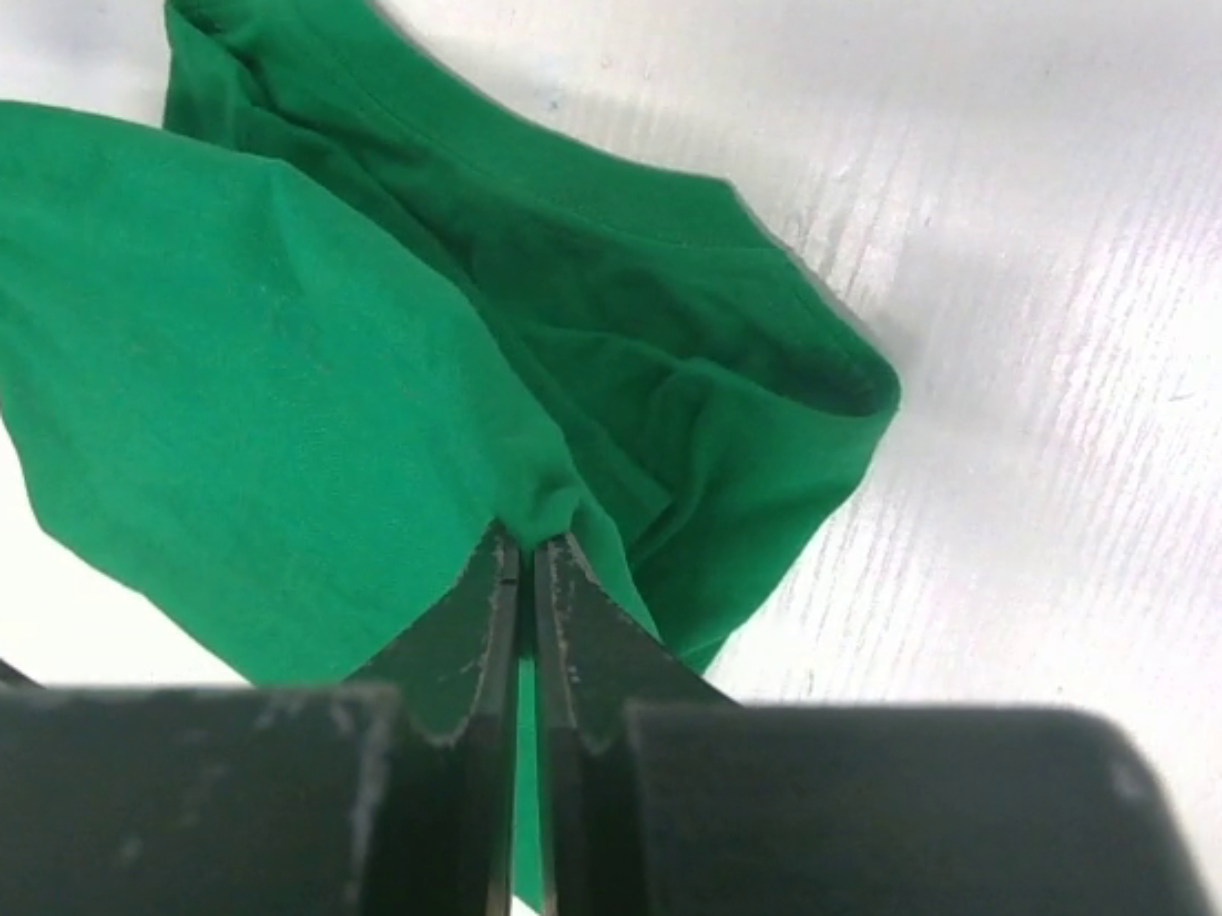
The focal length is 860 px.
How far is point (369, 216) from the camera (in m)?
0.276
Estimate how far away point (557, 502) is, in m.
0.139
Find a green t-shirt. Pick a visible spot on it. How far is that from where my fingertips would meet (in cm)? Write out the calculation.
Where the fingertips would meet: at (525, 544), depth ≈ 14.9 cm
Green t-shirt: at (630, 371), depth ≈ 24.4 cm
Forward = object depth - fingertip depth = 24.4 - 14.9 = 9.5 cm
Right of the fingertips ≈ 2.9 cm
Down from the fingertips ≈ -3.8 cm
Straight-line distance = sqrt(forward^2 + right^2 + down^2) = sqrt(9.5^2 + 2.9^2 + (-3.8)^2) = 10.6 cm
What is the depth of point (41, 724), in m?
0.032
